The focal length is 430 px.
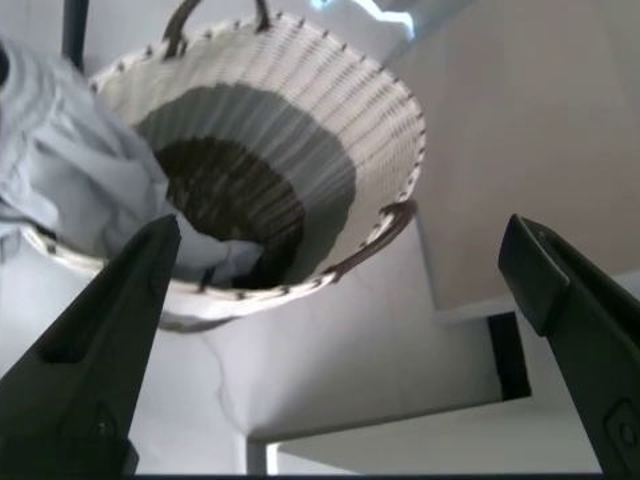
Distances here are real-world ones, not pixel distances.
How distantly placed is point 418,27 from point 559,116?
0.597 metres

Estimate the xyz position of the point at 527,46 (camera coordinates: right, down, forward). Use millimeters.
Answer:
(486, -455, 1014)

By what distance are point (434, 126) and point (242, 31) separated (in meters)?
0.774

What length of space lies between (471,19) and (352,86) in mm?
693

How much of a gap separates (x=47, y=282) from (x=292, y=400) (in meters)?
0.507

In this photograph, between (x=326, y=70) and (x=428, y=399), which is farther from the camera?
(x=428, y=399)

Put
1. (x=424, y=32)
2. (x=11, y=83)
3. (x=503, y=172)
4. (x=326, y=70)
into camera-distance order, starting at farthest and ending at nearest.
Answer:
1. (x=424, y=32)
2. (x=503, y=172)
3. (x=326, y=70)
4. (x=11, y=83)

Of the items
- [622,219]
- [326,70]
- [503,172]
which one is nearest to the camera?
[326,70]

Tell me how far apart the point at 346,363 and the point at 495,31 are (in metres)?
0.892

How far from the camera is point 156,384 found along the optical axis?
75.0 cm

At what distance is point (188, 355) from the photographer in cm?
79.1

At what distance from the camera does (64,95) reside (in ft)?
1.072

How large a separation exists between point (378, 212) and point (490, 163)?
2.008ft

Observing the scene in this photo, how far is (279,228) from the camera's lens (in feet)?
2.882

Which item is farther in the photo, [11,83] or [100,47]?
[100,47]

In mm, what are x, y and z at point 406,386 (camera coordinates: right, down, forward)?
(207, 352, 1043)

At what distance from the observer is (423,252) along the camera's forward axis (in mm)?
1187

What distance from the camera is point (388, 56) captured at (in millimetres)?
1349

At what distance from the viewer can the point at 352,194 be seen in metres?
0.724

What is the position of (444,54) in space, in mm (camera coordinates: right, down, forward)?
(342, -512, 1188)

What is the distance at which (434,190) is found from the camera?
1.174 m

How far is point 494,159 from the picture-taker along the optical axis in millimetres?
1053

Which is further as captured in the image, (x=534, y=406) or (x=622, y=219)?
(x=534, y=406)
